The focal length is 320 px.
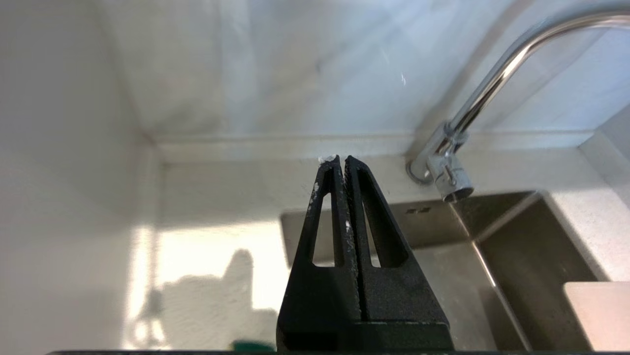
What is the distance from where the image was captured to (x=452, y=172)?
16.99 inches

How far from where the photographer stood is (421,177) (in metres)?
0.49

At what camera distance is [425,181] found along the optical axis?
1.625 ft

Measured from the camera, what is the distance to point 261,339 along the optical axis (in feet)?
1.07

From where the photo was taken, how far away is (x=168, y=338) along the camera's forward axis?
30.4cm
